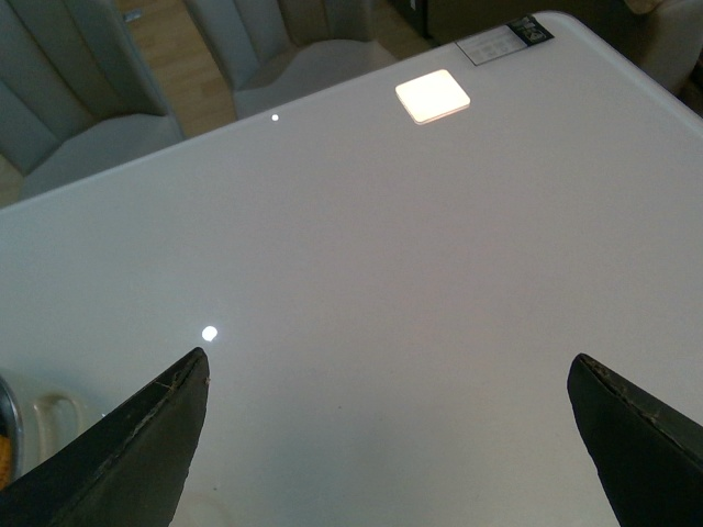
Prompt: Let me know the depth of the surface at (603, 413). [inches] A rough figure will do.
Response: About 3 in.

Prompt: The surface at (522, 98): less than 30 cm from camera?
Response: No

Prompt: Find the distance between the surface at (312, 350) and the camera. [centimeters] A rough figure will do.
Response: Estimated at 46 cm.

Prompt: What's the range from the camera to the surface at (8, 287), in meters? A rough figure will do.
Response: About 0.59 m.

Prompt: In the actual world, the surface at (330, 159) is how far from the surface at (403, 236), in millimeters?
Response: I'd say 177 mm.

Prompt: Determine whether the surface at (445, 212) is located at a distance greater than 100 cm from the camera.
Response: No

